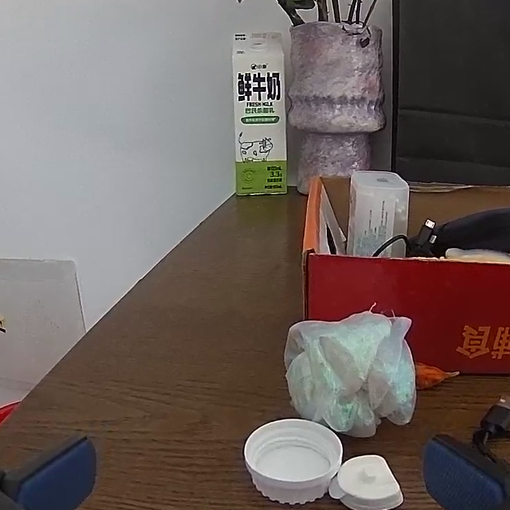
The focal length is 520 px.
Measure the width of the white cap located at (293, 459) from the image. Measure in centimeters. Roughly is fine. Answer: 4 cm.
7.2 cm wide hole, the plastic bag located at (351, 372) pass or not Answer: Yes.
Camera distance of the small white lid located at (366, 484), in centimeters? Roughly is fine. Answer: 20 cm.
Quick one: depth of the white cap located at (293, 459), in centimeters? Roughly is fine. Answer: 21 cm.
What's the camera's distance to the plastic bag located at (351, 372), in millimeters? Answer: 213 mm.
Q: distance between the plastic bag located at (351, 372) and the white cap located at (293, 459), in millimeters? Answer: 44 mm.
